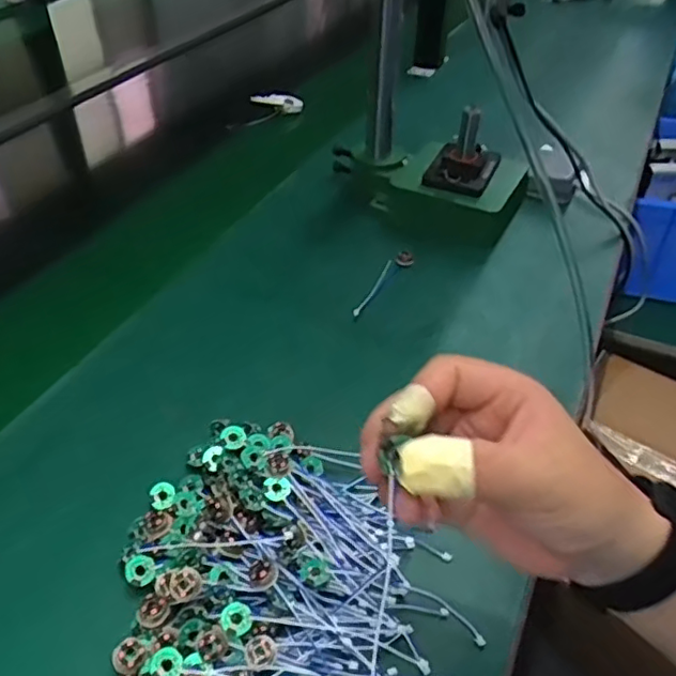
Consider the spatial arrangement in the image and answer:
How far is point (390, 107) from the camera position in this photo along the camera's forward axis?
71.0 centimetres

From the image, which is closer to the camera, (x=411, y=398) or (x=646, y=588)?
(x=411, y=398)

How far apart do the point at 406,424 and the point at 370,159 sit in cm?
54.5

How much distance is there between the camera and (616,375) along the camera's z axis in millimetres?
1008

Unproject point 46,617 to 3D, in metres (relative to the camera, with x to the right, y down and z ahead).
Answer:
(-0.172, 0.165, 0.378)

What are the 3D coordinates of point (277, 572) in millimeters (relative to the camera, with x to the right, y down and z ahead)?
(-36, 140, 382)

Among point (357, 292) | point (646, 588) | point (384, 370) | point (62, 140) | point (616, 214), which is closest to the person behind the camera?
point (646, 588)

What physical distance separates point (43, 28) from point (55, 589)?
138.2 cm

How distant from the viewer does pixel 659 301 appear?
1.061 meters

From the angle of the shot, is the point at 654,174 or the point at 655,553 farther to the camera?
the point at 654,174

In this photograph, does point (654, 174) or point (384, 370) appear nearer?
point (384, 370)

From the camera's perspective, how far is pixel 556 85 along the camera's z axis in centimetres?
150.1

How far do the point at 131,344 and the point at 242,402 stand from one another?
0.446 ft

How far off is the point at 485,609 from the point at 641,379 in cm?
72.1

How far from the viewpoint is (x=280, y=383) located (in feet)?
1.743

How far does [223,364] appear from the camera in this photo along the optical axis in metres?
0.562

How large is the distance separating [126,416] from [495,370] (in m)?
0.326

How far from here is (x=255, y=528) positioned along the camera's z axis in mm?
397

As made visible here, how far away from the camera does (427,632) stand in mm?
376

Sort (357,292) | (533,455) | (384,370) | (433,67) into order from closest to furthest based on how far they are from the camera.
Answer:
(533,455) < (384,370) < (357,292) < (433,67)

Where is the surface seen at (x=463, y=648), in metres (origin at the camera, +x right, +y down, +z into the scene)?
(0.073, 0.180, 0.372)

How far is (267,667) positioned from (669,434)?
33.49 inches

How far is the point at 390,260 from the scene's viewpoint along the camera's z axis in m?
0.658
